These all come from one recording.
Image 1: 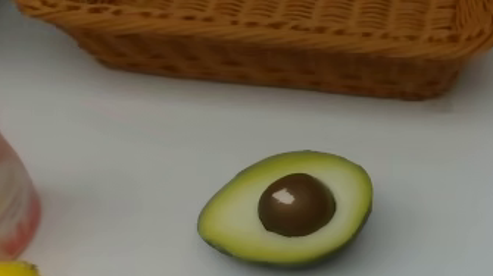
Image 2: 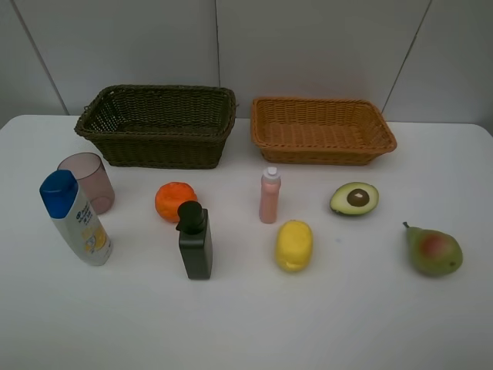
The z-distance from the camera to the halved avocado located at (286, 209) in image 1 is 449 millimeters.
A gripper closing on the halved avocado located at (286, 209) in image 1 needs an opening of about 90 millimeters.
